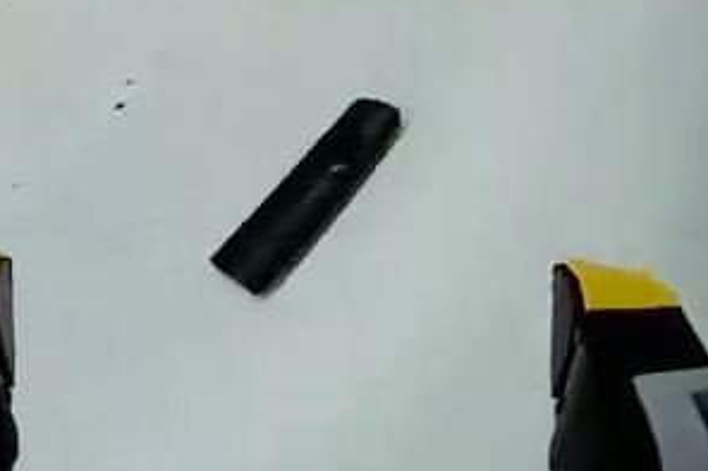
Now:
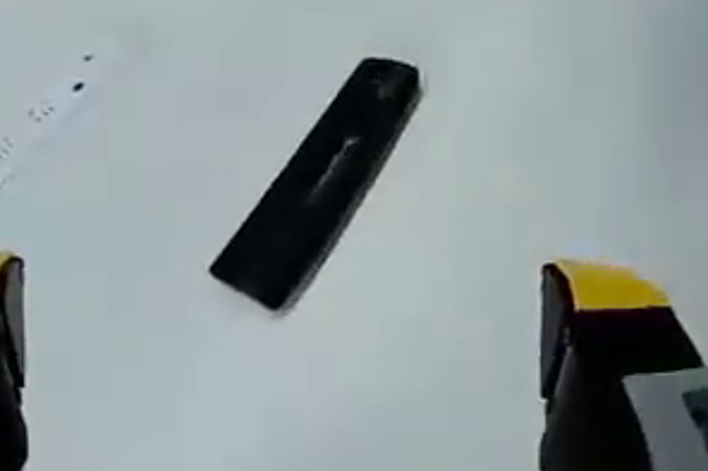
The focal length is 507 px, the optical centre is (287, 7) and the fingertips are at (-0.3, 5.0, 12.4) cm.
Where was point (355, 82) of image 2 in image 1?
[346, 118]
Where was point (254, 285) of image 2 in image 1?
[243, 274]
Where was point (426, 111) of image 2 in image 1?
[404, 145]
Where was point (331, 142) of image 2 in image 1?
[321, 165]
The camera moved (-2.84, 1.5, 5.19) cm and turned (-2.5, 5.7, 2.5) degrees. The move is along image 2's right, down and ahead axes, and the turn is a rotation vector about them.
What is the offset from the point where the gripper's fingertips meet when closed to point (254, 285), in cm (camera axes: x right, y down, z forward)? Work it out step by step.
In image 1: (243, 274)
Lens distortion: large, but it has little effect on this depth
With the camera's turn undone = (243, 274) rotated by (2.5, -5.7, -2.5) degrees = (204, 252)
Disparity in x = 204 - 254 = -50 px
Pixels from centre = 204 - 287 = -83 px
Depth = (focal length * move right - pixels from centre * move ahead) / disparity = (507 * (-2.84) - (-83) * 5.19) / (-50) = (-1439.88 - (-430.77)) / (-50) = -1009.11 / (-50) = 20.2 cm
Right of the camera: about -1.5 cm
Down from the camera: about 12.4 cm
Offset = (right, down, depth) - fingertips = (-1.5, 12.4, 20.2) - (-0.3, 5.0, 12.4) = (-1.2, 7.4, 7.8) cm
Between the fingers? no
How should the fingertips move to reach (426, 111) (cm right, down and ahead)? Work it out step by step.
In image 1: (404, 145)
Lens distortion: small
With the camera's turn undone = (404, 145) rotated by (2.5, -5.7, -2.5) degrees = (356, 115)
Disparity in x = 356 - 426 = -70 px
Pixels from centre = 356 - 287 = 69 px
Depth = (focal length * move right - pixels from centre * move ahead) / disparity = (507 * (-2.84) - 69 * 5.19) / (-70) = (-1439.88 - 358.11) / (-70) = -1797.99 / (-70) = 25.7 cm
Right of the camera: about 7.4 cm
Down from the camera: about 5.5 cm
Offset = (right, down, depth) - fingertips = (7.4, 5.5, 25.7) - (-0.3, 5.0, 12.4) = (7.7, 0.5, 13.3) cm
Between the fingers? no
